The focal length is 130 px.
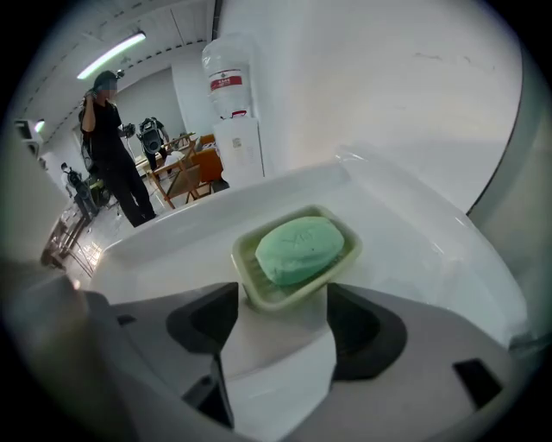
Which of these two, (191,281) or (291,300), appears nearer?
(291,300)

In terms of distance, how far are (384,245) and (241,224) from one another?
0.191 meters

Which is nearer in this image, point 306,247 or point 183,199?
point 306,247

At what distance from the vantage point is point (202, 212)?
164mm

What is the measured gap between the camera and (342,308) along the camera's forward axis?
0.062 meters

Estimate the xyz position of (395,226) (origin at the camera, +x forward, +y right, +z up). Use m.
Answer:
(0.155, 0.172, -0.011)

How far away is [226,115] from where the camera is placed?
0.702 meters

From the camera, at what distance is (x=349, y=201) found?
0.198 meters

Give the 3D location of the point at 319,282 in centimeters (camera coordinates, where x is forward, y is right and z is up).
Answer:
(10.1, 3.4, -5.4)

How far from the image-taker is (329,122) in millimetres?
271

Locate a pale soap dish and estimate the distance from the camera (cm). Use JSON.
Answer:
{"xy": [351, 244], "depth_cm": 12.6}

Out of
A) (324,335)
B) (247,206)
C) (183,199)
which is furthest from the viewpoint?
(183,199)

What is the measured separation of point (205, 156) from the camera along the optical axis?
1.244m

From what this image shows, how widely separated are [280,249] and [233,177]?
0.926 meters

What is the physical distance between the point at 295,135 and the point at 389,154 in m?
0.350

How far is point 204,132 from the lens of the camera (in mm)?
2507

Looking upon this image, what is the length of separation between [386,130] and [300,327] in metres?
0.302

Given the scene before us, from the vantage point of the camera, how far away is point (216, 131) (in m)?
0.699
